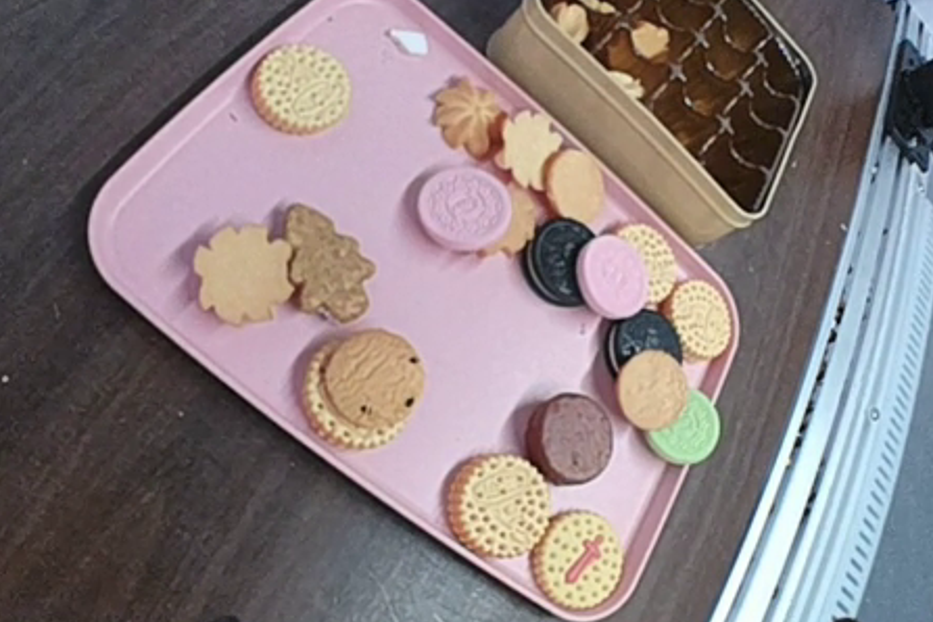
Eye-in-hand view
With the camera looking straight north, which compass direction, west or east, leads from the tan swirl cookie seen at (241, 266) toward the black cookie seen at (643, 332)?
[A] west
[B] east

B

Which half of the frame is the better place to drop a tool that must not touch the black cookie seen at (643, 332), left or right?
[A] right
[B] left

B

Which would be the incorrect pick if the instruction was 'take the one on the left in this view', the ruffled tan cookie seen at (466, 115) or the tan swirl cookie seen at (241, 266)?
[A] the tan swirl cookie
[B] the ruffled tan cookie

B

